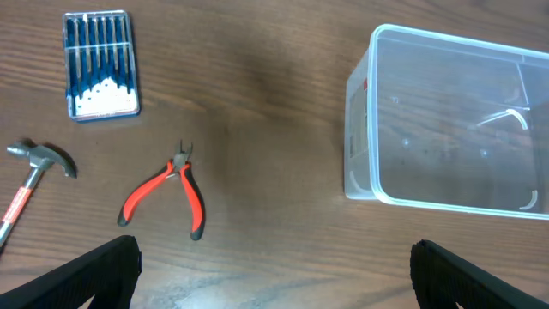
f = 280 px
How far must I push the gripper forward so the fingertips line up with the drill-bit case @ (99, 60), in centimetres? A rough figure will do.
27 centimetres

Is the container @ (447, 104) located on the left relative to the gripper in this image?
no

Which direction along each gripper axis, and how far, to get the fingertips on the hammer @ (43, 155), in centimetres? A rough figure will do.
left by 24 centimetres, down by 5 centimetres and forward by 18 centimetres

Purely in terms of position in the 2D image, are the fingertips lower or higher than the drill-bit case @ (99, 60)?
lower

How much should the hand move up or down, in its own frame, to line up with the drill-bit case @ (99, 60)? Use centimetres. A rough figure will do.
up by 3 centimetres

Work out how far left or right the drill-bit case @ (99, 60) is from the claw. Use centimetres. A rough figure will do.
left by 21 centimetres

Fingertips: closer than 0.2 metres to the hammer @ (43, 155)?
no

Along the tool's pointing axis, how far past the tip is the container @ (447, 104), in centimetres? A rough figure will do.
31 centimetres

